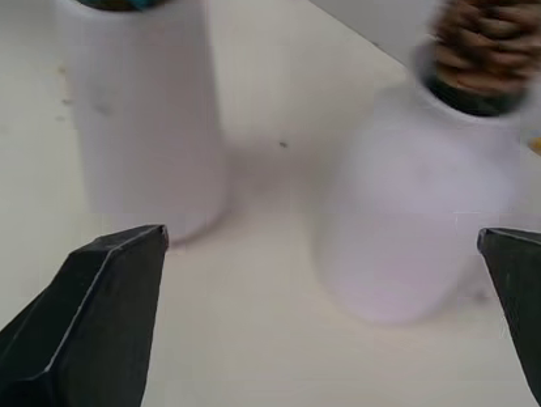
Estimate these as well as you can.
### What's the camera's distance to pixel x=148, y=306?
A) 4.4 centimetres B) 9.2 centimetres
B

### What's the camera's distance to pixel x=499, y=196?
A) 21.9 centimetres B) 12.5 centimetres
A

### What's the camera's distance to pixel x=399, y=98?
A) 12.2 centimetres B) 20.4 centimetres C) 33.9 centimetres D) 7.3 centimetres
B

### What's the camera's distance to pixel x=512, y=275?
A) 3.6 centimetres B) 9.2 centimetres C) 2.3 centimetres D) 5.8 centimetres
B

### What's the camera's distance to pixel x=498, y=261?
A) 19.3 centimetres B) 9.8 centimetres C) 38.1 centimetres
B

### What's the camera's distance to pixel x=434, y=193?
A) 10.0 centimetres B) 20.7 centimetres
B

